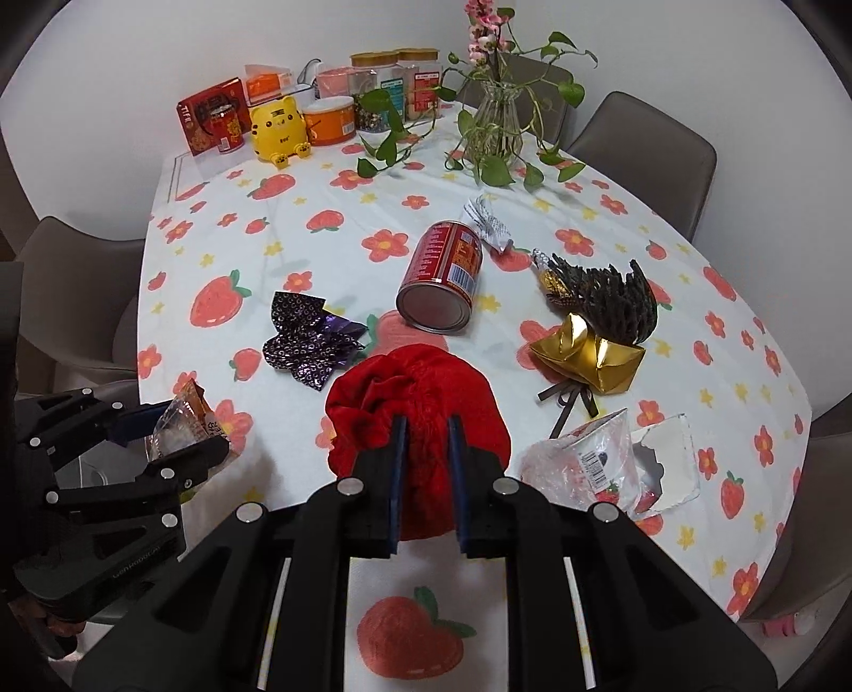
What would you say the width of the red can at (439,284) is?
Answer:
5.7 centimeters
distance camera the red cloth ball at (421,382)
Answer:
13.9 centimeters
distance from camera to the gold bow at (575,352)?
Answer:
24.6 centimeters
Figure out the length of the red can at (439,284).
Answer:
10.5 centimeters
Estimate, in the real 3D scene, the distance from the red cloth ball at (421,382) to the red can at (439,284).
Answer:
12.7 centimeters
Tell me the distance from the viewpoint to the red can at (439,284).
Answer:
24.9 centimeters
